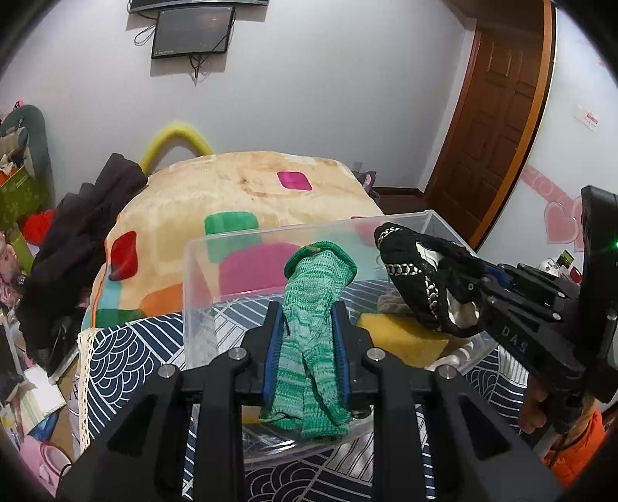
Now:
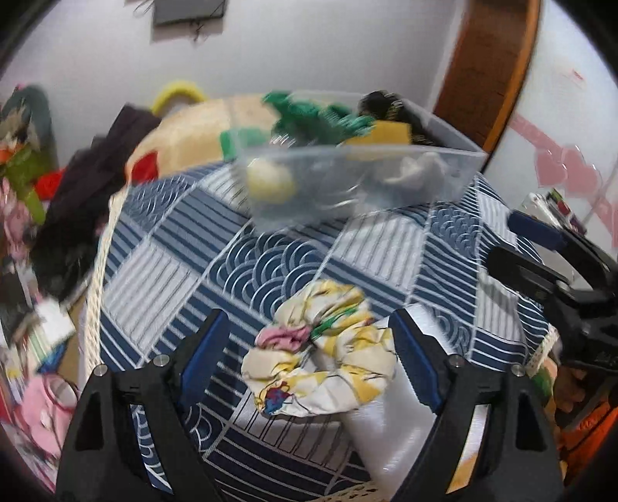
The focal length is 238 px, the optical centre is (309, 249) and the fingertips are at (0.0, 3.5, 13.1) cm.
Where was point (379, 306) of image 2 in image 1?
out of view
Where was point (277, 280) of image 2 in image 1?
[264, 495]
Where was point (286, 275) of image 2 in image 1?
[275, 491]
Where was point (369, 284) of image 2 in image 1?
[359, 490]
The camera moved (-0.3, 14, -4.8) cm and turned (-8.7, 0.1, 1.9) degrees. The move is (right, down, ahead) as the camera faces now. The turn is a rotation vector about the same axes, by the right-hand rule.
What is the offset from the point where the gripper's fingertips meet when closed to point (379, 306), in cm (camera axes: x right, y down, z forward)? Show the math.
Match in image 1: out of view, so can't triangulate
Estimated depth: about 16.9 cm
Right of the camera: about 5.2 cm
Down from the camera: about 4.2 cm
Offset = (right, down, depth) - fingertips = (5.2, 4.2, 16.9) - (0.0, 3.5, 13.1) = (5.2, 0.7, 3.8) cm
Between the fingers? no
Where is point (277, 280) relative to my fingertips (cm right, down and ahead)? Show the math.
Match in image 1: (264, 495)
Lens distortion: too large to triangulate
Estimated depth: about 17.2 cm
Right of the camera = (x - centre x) * depth / focal length = (277 - 309) * 17.2 / 238 = -2.3 cm
Down from the camera = (y - centre y) * depth / focal length = (280 - 249) * 17.2 / 238 = 2.2 cm
Offset = (right, down, depth) - fingertips = (-2.3, 2.2, 17.2) - (0.0, 3.5, 13.1) = (-2.3, -1.3, 4.1) cm
Between the fingers? no
